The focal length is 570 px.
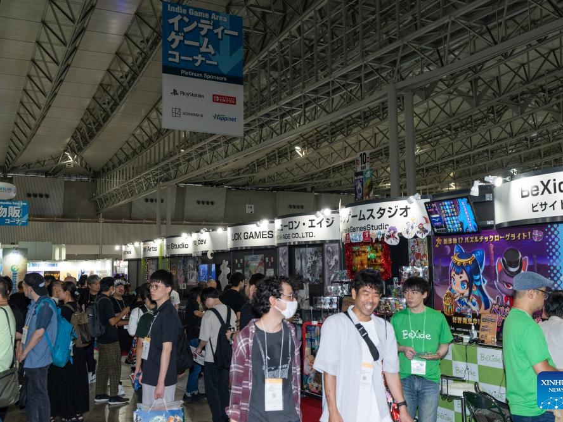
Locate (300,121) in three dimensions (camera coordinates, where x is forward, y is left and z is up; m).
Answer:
(12.74, -0.43, 2.02)

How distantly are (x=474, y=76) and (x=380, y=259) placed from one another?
5.89 meters

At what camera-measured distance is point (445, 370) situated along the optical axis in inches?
201

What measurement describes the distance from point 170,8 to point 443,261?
484 centimetres

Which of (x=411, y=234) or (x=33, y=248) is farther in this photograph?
(x=33, y=248)

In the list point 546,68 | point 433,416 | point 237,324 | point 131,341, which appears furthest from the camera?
point 546,68

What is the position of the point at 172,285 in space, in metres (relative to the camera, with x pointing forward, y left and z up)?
(3.99, 0.77, -0.53)

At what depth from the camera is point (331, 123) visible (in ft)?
62.4

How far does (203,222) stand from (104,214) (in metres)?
4.70

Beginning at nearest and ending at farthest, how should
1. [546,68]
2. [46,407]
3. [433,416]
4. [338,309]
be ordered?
[433,416] → [46,407] → [338,309] → [546,68]

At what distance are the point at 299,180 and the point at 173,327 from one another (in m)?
24.3

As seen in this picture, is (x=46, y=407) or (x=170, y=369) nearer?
(x=170, y=369)

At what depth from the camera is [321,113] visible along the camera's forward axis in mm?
15179

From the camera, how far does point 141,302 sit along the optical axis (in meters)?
7.56

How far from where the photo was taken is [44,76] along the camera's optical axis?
1289 centimetres

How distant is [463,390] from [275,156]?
63.8 feet

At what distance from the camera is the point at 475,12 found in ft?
32.0

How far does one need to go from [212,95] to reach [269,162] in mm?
15810

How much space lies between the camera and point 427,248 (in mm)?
7537

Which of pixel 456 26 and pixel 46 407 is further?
pixel 456 26

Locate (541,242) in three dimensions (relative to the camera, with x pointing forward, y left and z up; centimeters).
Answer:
(614, -279, -34)

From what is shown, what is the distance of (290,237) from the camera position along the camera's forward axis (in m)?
10.8

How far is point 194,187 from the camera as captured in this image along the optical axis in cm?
2782
